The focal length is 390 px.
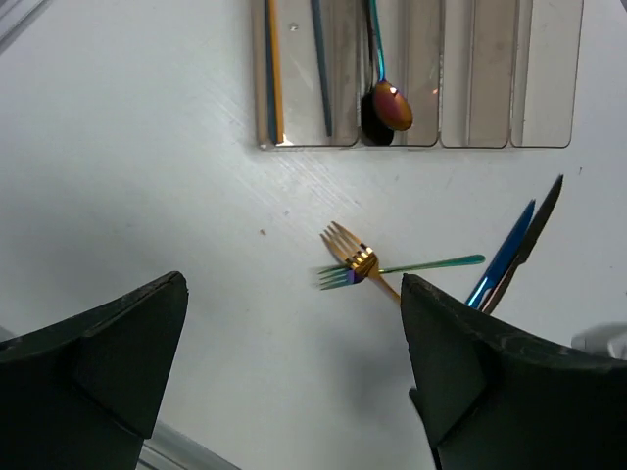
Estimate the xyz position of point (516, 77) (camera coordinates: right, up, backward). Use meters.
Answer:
(0.238, 0.182, -0.430)

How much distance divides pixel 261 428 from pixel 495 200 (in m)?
0.367

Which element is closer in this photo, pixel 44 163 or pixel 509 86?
pixel 44 163

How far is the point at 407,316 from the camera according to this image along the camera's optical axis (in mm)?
140

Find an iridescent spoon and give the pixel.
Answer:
(392, 106)

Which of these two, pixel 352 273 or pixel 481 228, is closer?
pixel 352 273

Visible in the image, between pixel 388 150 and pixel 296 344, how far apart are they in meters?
0.223

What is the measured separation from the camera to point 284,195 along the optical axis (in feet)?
1.229

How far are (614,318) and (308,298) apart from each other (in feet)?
1.507

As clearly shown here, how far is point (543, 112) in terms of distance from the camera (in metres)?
0.448

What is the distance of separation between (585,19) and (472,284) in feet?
1.102

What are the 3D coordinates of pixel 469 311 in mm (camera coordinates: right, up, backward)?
(43, -19, -100)

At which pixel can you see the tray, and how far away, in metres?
(549, 98), 0.447 metres

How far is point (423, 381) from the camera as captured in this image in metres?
0.119

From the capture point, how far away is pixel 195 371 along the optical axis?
37.6 centimetres

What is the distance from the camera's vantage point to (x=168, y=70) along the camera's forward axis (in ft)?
1.079

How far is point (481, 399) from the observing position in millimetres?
80

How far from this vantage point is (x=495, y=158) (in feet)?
1.439
